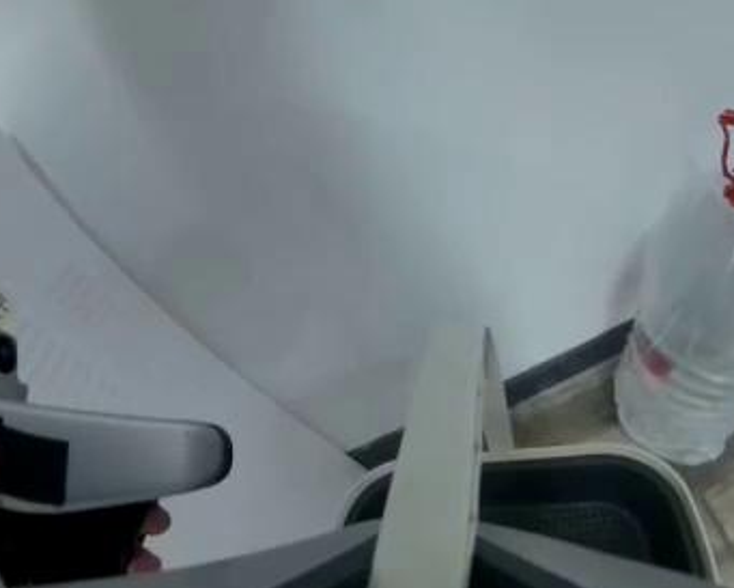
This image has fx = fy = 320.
From the camera, how far is the spot at pixel <347, 421>?
57.4 centimetres.
Distance of the spot at pixel <261, 255> from the lens?
37.9 centimetres.
Quick one: depth of the spot at pixel <670, 317>?
30.5 centimetres.
Say how far the spot at pixel <250, 453> is from the spot at pixel <339, 246>.
29.5 centimetres.
Guess how far the spot at pixel <653, 218> is from the lens.
41.0 centimetres.
